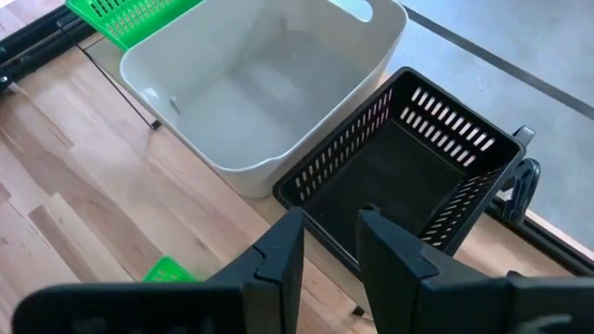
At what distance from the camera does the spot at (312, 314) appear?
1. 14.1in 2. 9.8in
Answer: 1
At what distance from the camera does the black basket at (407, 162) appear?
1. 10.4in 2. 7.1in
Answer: 1
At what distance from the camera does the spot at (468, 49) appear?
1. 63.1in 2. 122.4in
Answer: 1
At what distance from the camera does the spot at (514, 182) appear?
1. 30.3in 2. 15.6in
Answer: 2
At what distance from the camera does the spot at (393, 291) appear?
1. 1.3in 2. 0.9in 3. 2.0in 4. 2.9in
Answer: 4
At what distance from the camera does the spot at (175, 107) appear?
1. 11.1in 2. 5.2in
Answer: 1
